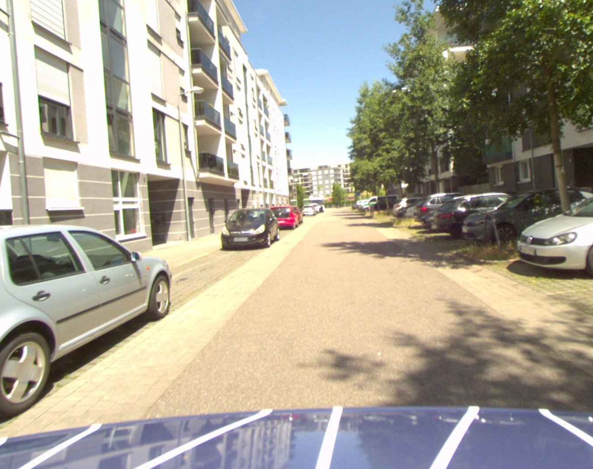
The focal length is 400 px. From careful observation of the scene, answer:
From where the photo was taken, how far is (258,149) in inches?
1552

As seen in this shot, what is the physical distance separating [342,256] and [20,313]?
30.1ft

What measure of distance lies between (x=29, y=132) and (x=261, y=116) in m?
35.7

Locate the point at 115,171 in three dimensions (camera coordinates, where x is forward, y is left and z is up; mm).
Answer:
(14019, 5911, 2167)

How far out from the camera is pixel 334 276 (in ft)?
29.5

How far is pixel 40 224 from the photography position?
10.7m

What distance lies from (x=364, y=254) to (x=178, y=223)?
10.8 meters

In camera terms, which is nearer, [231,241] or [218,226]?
[231,241]

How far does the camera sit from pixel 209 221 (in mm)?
23609

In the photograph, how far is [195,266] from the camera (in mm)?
12097

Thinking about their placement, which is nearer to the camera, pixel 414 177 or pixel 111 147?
pixel 111 147

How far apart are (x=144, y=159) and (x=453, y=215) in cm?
1174

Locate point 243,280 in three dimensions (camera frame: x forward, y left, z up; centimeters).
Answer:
(938, 113, -100)

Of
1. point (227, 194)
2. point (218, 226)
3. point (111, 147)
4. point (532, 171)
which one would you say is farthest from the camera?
point (227, 194)

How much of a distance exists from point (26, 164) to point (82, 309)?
7745 millimetres

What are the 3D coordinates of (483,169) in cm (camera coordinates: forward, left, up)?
(2963, -1470, 503)

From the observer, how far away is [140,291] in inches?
215

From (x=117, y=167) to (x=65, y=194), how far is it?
9.30 ft

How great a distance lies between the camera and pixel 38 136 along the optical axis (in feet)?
35.5

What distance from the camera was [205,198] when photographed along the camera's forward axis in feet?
76.2

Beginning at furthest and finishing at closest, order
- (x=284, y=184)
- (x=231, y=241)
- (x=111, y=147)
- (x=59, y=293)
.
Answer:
(x=284, y=184), (x=111, y=147), (x=231, y=241), (x=59, y=293)

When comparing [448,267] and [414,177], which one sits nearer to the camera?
[448,267]

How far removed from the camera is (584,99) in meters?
7.63
